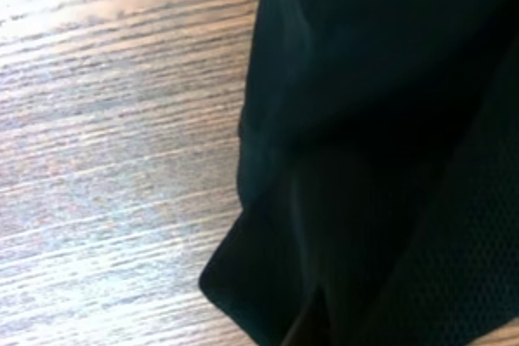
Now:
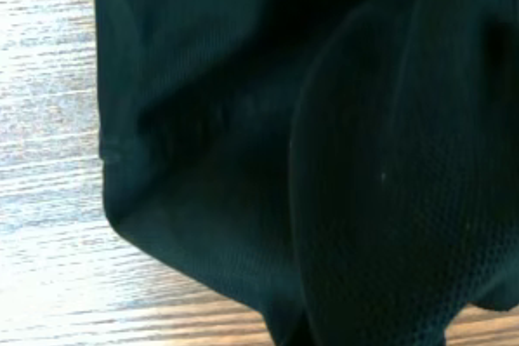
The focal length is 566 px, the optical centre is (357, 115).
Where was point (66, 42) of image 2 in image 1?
[149, 98]
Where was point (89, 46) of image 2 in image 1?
[176, 100]
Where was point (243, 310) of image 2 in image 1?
out of view
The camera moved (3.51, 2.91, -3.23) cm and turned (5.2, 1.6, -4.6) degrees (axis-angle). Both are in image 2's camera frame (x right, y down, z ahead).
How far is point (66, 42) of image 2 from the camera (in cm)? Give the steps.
In image 1: (149, 98)
Lens distortion: small
Corrected for the turn = (149, 98) rotated by (-5.2, -1.6, 4.6) degrees = (131, 132)
Disparity in y = 132 - 42 = 90 px
Pixels from centre = 132 - 115 = 17 px
Depth = (focal length × move down - pixels from centre × move ahead) / disparity = (566 × 2.91 - 17 × (-3.23)) / 90 = (1647.06 - (-54.91)) / 90 = 1701.97 / 90 = 18.9 cm
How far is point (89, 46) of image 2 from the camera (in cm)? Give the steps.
In image 1: (176, 100)
Lens distortion: small
Corrected for the turn = (176, 100) rotated by (-5.2, -1.6, 4.6) degrees = (158, 136)
Disparity in y = 136 - 46 = 90 px
Pixels from centre = 136 - 115 = 21 px
Depth = (focal length × move down - pixels from centre × move ahead) / disparity = (566 × 2.91 - 21 × (-3.23)) / 90 = (1647.06 - (-67.83)) / 90 = 1714.89 / 90 = 19.1 cm
